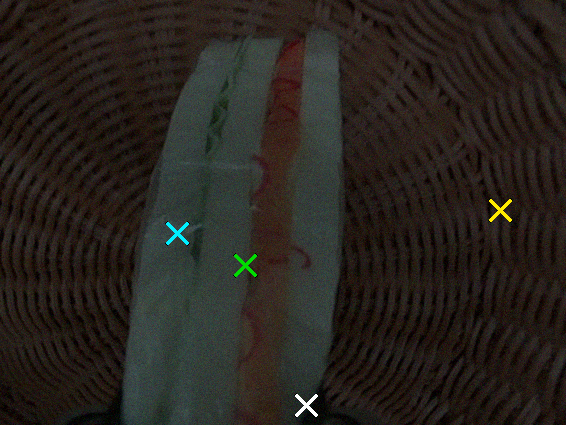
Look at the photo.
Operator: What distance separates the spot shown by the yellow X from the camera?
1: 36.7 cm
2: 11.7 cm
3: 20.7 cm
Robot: 3
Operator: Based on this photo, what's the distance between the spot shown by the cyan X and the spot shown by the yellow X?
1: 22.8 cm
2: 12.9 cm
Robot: 2
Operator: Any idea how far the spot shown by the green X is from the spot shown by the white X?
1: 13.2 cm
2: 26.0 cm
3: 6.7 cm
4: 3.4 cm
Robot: 4
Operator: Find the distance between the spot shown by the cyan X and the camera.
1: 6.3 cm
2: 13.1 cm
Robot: 2
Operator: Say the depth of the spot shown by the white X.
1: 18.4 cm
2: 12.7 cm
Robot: 2
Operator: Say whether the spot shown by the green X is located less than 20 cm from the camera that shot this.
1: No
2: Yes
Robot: 2
